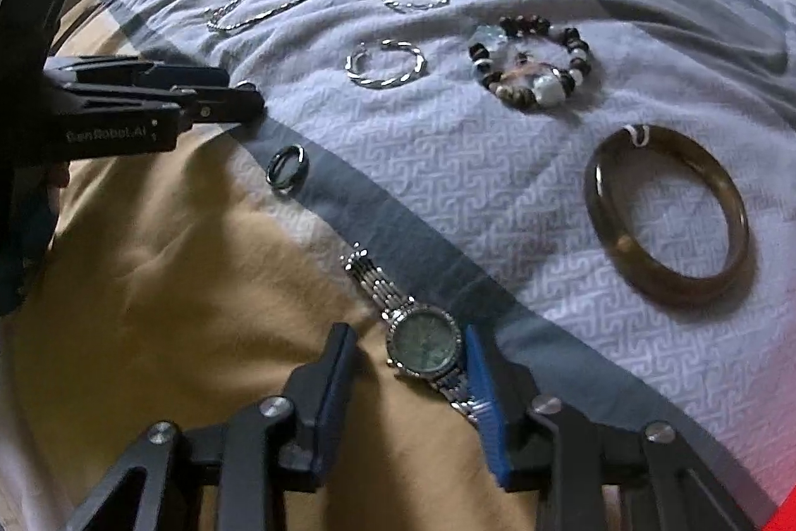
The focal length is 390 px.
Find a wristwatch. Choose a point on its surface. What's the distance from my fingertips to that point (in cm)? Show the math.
Where the fingertips would meet: at (414, 338), depth ~ 12.9 cm
Wristwatch: at (425, 335), depth ~ 10.9 cm
Ahead = object depth - fingertip depth = 10.9 - 12.9 = -2.0 cm
Right of the fingertips ~ 0.3 cm
Down from the fingertips ~ -0.7 cm
Straight-line distance = sqrt(ahead**2 + right**2 + down**2) = sqrt((-2.0)**2 + 0.3**2 + (-0.7)**2) = 2.1 cm
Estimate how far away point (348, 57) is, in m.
0.186
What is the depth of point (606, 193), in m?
0.127
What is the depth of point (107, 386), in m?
0.105
